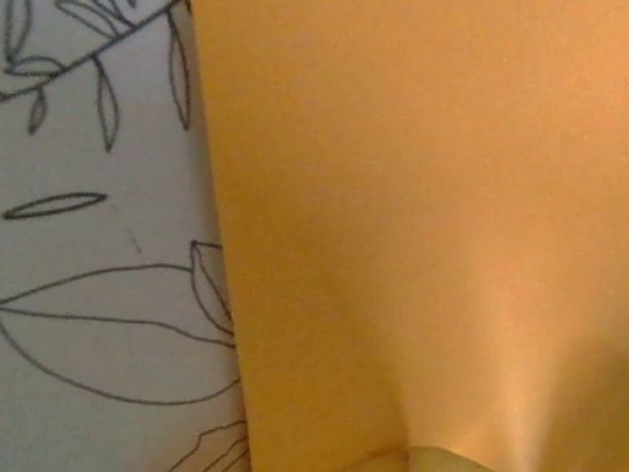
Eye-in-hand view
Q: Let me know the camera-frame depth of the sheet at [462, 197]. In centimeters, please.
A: It's roughly 8.4 cm from the lens.
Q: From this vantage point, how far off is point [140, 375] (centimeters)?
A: It's about 6.8 cm away.
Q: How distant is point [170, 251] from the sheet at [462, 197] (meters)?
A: Straight line: 0.037 m.
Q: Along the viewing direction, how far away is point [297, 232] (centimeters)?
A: Its depth is about 7.2 cm.
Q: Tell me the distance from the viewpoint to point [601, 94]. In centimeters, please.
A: It's roughly 9.4 cm from the lens.
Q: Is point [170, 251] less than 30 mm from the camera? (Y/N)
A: N
